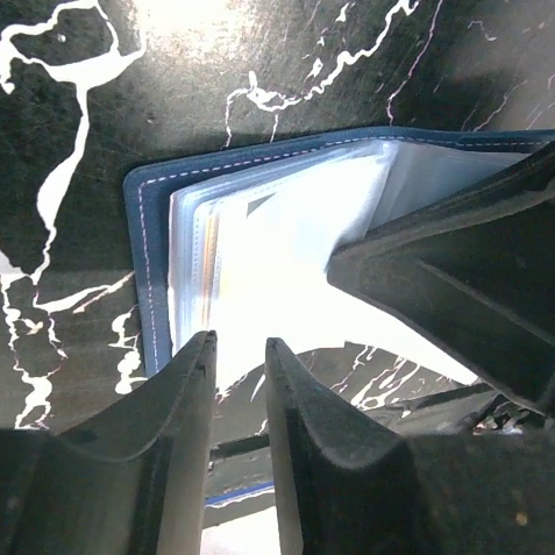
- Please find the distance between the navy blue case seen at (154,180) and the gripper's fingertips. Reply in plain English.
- Close to 53mm.
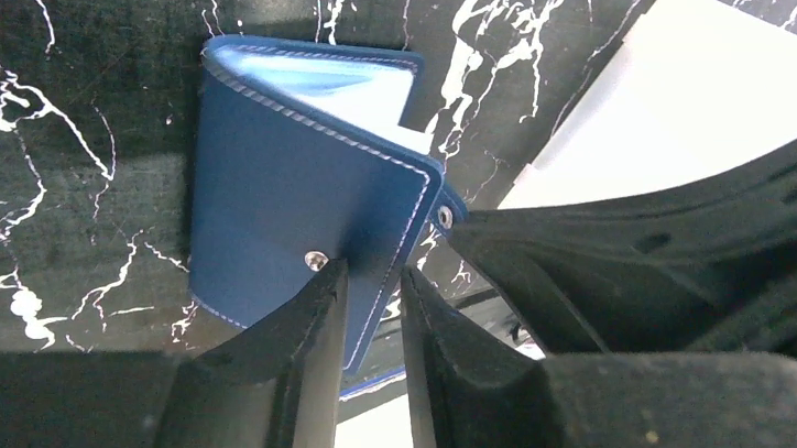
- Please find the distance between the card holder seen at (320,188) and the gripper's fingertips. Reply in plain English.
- Close to 31mm.
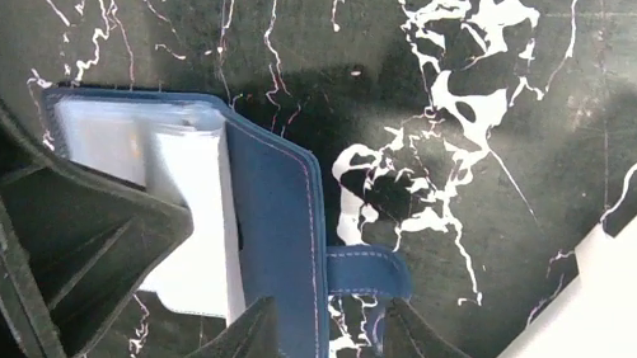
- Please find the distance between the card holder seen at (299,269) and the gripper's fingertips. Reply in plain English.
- Close to 54mm.
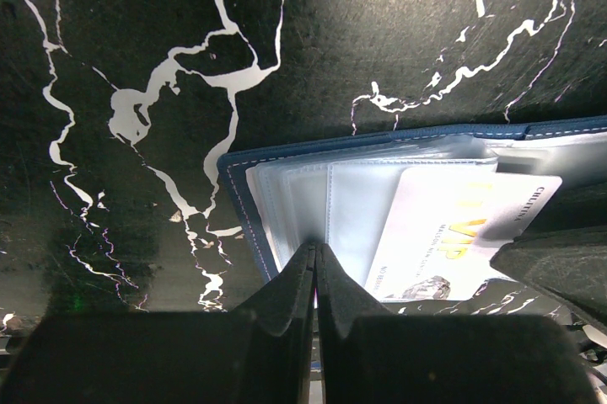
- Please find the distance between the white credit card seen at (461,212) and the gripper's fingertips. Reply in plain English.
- Close to 59mm.
